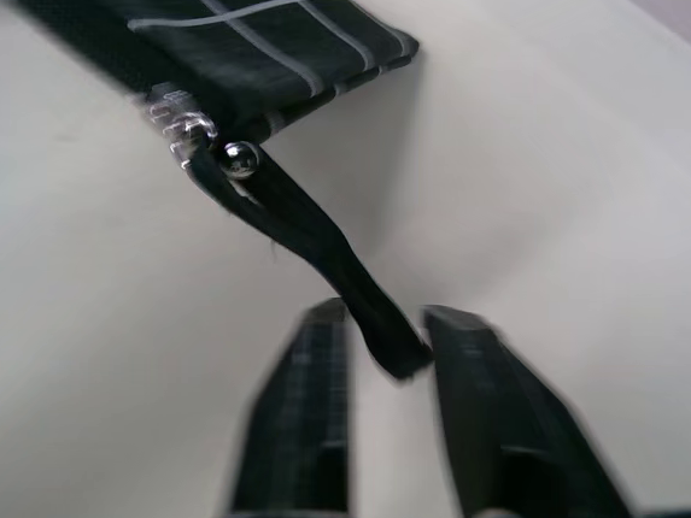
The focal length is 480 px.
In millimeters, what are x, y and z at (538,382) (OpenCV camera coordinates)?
(29, 19, 71)

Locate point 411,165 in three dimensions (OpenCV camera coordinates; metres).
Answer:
(0.025, -0.035, 0.178)

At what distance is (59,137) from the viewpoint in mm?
176

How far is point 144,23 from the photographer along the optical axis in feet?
0.319

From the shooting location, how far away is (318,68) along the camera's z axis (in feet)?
0.423

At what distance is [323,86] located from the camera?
4.79 inches

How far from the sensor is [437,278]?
0.528 ft

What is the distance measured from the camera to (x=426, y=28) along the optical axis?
0.661ft

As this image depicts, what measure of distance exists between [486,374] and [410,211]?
0.344 feet

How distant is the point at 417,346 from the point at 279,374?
0.115 feet

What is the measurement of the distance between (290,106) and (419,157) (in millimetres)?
80

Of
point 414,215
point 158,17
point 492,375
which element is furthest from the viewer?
point 414,215

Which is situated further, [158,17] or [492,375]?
[158,17]

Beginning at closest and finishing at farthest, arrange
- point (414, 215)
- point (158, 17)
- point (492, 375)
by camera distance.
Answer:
point (492, 375)
point (158, 17)
point (414, 215)

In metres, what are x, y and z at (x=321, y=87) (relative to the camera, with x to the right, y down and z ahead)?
(-0.006, -0.043, 0.120)

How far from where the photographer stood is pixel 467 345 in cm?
7.8

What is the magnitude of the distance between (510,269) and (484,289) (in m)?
0.013

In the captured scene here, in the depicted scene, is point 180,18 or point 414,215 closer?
point 180,18

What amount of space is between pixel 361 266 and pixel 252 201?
2.5cm

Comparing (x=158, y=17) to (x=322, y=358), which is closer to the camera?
(x=322, y=358)

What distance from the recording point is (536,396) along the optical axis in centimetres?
6.8

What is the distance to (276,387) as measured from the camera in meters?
0.068

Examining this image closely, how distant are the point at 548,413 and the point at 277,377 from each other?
3.9 centimetres
